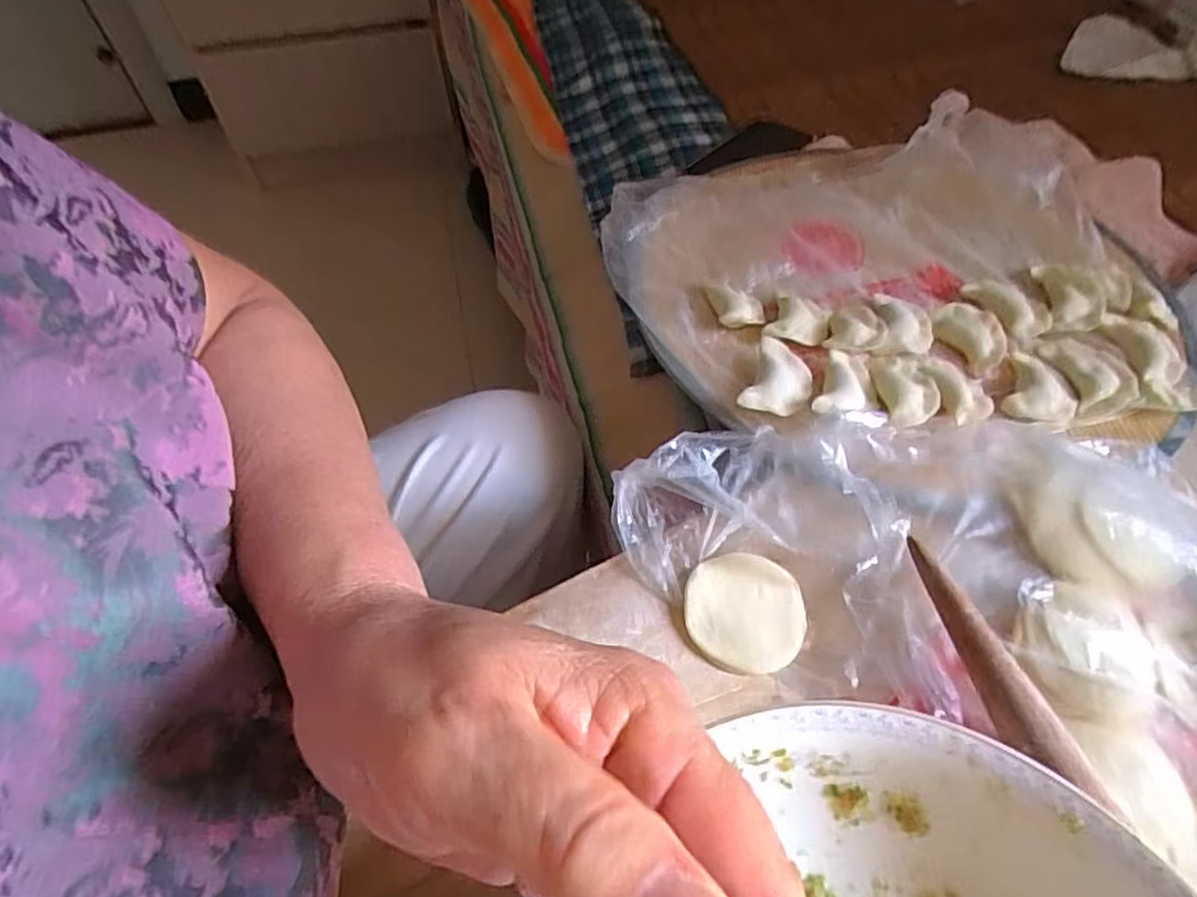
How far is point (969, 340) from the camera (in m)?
0.410
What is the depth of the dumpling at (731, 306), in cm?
43.1
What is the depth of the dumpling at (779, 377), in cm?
39.1
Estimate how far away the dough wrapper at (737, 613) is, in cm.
31.9
